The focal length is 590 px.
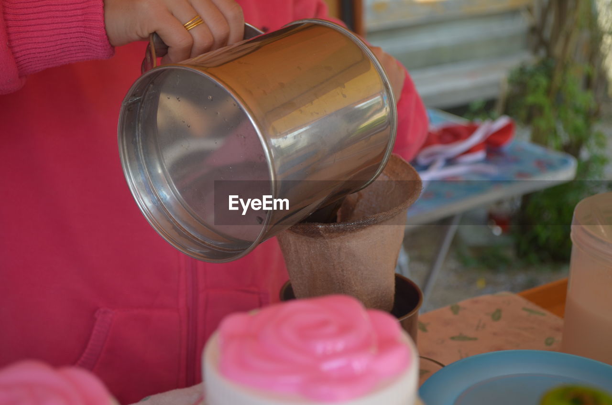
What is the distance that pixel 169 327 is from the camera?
82 cm

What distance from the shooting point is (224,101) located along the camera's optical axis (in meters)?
0.53

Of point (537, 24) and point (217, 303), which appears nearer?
point (217, 303)

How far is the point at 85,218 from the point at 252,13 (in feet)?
1.17

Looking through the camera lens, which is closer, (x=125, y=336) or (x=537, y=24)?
(x=125, y=336)

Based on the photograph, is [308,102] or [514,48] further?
[514,48]

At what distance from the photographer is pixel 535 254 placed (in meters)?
2.39

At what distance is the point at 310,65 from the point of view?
48 centimetres

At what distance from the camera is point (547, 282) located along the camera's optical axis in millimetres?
2248

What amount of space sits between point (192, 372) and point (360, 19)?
5.56ft

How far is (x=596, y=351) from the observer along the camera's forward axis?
582mm

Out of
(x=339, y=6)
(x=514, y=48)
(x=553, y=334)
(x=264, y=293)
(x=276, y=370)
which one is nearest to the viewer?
(x=276, y=370)

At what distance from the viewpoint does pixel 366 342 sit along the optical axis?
12.6 inches

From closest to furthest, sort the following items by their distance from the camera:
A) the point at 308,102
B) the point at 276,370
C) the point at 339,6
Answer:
1. the point at 276,370
2. the point at 308,102
3. the point at 339,6

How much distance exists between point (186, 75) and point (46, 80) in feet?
1.03

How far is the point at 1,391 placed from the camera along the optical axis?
0.30m

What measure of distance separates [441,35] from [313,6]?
2.39 m

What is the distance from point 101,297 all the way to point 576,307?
59 centimetres

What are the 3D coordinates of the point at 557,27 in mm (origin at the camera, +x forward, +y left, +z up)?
(2525, -1077, 751)

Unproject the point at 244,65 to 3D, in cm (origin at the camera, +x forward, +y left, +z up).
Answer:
(45, 5, 11)

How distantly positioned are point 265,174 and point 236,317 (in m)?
0.19

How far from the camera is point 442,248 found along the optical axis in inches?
65.0

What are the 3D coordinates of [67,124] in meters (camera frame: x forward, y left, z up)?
(0.76, 0.31, 0.10)
